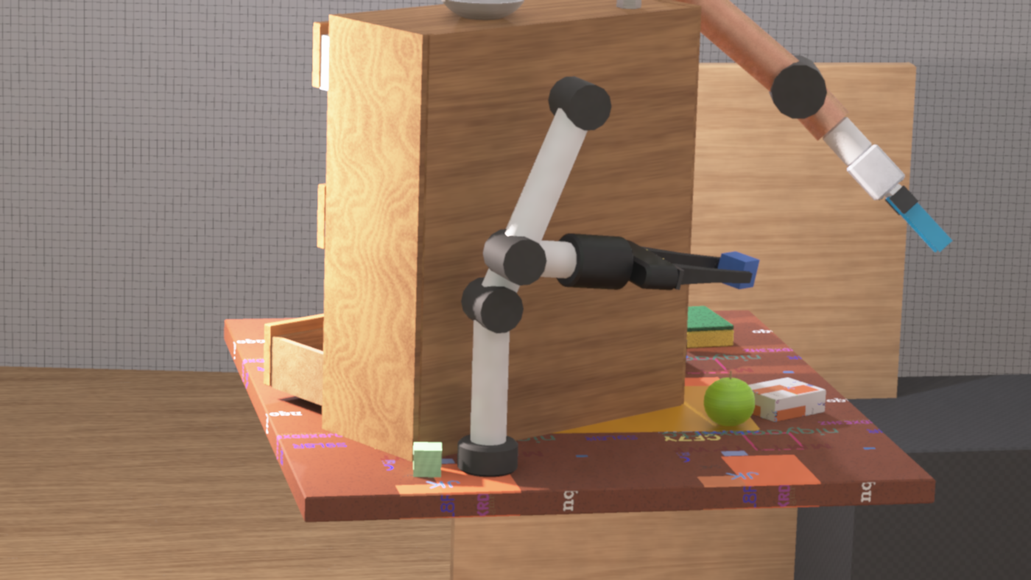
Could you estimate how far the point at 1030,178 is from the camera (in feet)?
24.605

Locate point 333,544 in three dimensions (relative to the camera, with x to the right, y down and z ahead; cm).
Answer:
(-35.7, 49.9, 634.6)

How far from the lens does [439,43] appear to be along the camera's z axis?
3640 millimetres

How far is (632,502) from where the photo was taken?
3.674 m

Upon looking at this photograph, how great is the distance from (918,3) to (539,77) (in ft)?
12.401

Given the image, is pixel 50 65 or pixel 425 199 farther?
pixel 50 65

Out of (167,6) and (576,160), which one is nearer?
(576,160)

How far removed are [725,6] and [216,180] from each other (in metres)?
3.496

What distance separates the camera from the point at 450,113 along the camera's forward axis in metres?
3.671

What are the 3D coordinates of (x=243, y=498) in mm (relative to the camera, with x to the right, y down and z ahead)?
(-556, 427, 6619)

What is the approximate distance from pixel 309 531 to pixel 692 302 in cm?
102.3

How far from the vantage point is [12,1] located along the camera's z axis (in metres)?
7.369

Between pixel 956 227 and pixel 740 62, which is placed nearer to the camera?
pixel 740 62

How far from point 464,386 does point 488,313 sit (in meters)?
0.153

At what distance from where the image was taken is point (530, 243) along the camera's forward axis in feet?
11.782

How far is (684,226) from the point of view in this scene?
395.7cm

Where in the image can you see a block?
(427, 459)

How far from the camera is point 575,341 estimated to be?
3.873 metres
